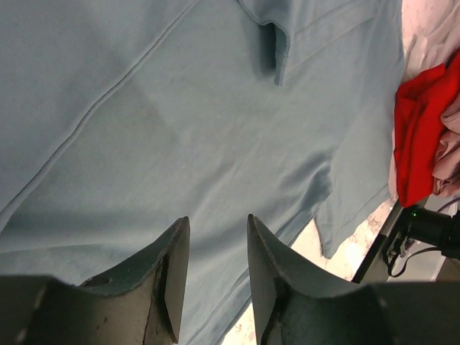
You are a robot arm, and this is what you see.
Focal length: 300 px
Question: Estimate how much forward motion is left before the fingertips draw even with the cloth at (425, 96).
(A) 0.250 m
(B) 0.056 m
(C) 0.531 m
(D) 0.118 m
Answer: (A) 0.250 m

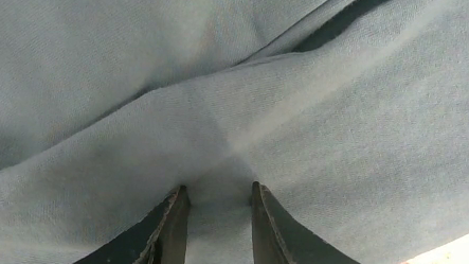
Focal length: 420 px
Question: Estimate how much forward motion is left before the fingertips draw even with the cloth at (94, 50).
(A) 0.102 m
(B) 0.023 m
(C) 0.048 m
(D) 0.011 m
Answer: (B) 0.023 m

